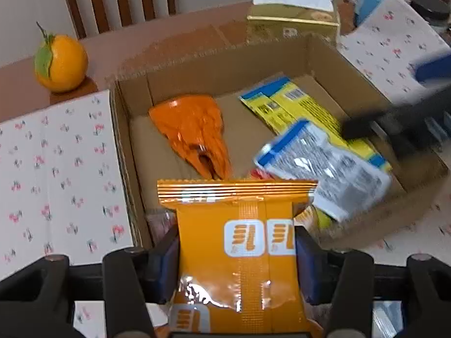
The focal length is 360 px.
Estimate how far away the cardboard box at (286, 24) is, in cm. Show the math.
Actual size ≈ 13.1 cm
Edge pixels: (247, 25), (340, 24)
Size in the image = √((340 - 247)² + (25 - 24)²) = 93 px
Distance from the camera = focal length × actual size / size in the image = 360 × 13.1 / 93 = 50.7 cm
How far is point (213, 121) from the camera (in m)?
0.386
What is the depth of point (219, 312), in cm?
11.7
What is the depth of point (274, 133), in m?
0.394
